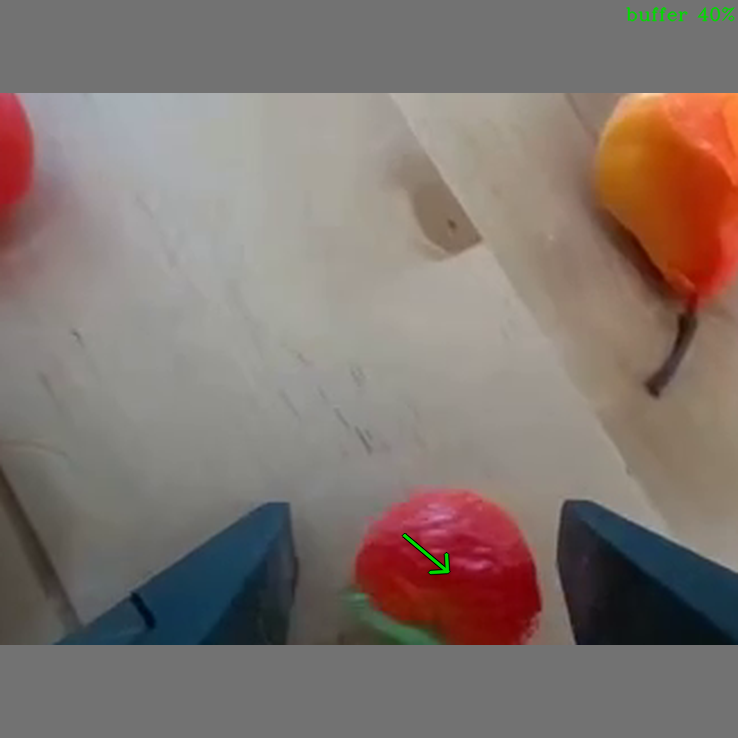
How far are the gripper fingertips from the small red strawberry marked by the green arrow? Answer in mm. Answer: approximately 15 millimetres
